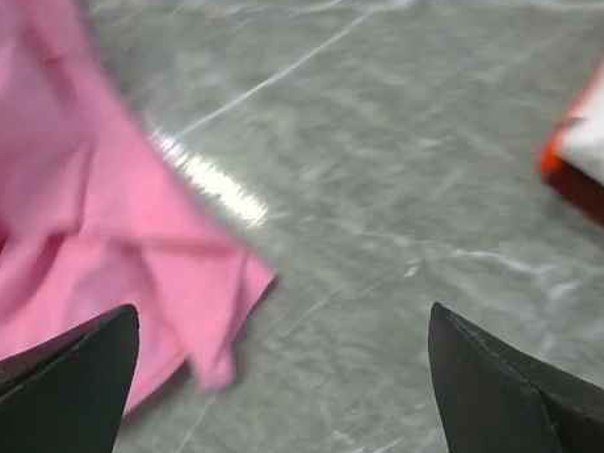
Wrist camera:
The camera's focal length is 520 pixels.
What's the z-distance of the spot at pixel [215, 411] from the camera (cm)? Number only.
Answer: 30.4
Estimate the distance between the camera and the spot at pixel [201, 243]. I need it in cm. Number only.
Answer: 32.1
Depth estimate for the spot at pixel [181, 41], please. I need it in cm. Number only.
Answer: 35.4
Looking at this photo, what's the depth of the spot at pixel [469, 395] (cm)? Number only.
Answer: 11.1
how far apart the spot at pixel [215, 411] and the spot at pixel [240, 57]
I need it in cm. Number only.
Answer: 22.9
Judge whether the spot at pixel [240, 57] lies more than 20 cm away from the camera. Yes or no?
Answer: Yes
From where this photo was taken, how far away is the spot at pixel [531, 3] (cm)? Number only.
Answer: 35.1
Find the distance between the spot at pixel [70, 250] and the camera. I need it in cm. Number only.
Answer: 32.6
